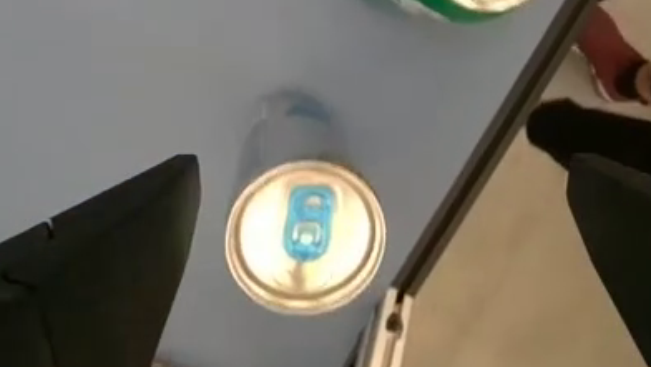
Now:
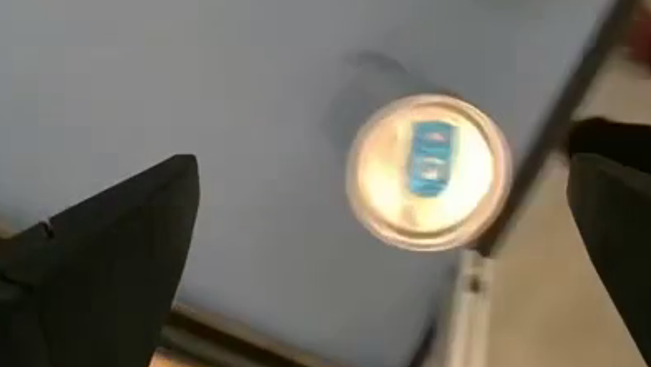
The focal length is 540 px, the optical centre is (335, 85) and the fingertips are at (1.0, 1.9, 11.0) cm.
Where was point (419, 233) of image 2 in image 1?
[295, 296]
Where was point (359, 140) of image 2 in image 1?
[239, 201]
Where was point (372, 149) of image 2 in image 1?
[253, 210]
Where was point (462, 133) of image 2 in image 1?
[342, 199]
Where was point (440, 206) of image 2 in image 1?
[318, 270]
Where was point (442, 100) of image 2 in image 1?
[322, 165]
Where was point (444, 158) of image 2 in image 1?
[323, 223]
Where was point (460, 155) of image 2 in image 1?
[340, 220]
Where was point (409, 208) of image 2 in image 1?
[286, 271]
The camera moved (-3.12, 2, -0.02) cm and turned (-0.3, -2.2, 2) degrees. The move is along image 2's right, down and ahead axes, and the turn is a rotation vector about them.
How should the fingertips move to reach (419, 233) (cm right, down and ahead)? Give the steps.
Same point in image 1: (295, 296)
Lens distortion: small
Without the rotation = (295, 296) rotated by (0.3, 2.2, -2) degrees = (323, 293)
Shift in x = 323 - 419 = -96 px
Pixels from centre = 323 - 335 = -12 px
Depth = (focal length * move right - pixels from centre * move ahead) / shift = (540 * (-3.12) - (-12) * (-0.02)) / (-96) = (-1684.8 - 0.24) / (-96) = -1685.04 / (-96) = 17.6 cm
Right of the camera = (x - centre x) * depth / focal length = (419 - 335) * 17.6 / 540 = 2.7 cm
Down from the camera = (y - centre y) * depth / focal length = (233 - 85) * 17.6 / 540 = 4.8 cm
From the fingertips = (right, down, depth) - fingertips = (2.7, 4.8, 17.6) - (1.0, 1.9, 11.0) = (1.7, 2.9, 6.6) cm
Between the fingers? no
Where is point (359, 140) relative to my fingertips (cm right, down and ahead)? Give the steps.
Same point in image 1: (239, 201)
Lens distortion: small
Without the rotation = (239, 201) rotated by (0.3, 2.2, -2) degrees = (264, 200)
Shift in x = 264 - 359 = -95 px
Pixels from centre = 264 - 335 = -71 px
Depth = (focal length * move right - pixels from centre * move ahead) / shift = (540 * (-3.12) - (-71) * (-0.02)) / (-95) = (-1684.8 - 1.42) / (-95) = -1686.22 / (-95) = 17.7 cm
Right of the camera = (x - centre x) * depth / focal length = (359 - 335) * 17.7 / 540 = 0.8 cm
Down from the camera = (y - centre y) * depth / focal length = (140 - 85) * 17.7 / 540 = 1.8 cm
From the fingertips = (right, down, depth) - fingertips = (0.8, 1.8, 17.7) - (1.0, 1.9, 11.0) = (-0.2, -0.1, 6.7) cm
Between the fingers? no
